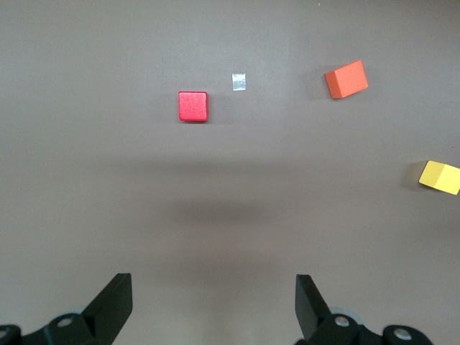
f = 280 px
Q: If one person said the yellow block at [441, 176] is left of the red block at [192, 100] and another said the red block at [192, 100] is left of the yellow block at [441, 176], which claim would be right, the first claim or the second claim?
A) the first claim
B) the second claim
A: B)
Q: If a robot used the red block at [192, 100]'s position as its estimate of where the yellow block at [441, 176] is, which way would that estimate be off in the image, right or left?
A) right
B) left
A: B)
